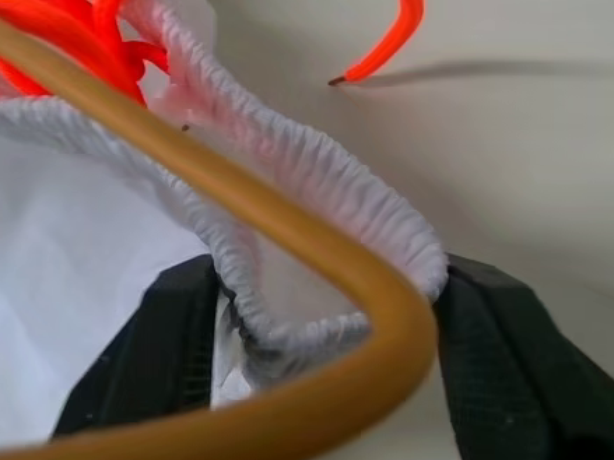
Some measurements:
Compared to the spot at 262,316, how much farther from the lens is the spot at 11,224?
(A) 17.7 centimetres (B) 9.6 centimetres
(B) 9.6 centimetres
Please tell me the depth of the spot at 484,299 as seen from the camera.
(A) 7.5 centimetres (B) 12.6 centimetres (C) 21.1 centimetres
(A) 7.5 centimetres
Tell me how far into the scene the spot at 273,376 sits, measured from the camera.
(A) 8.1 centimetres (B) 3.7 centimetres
(A) 8.1 centimetres
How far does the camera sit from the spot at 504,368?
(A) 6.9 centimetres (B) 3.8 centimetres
(A) 6.9 centimetres
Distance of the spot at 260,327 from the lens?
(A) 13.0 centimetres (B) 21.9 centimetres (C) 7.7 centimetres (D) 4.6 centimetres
(C) 7.7 centimetres
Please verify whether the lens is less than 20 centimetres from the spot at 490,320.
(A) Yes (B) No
(A) Yes
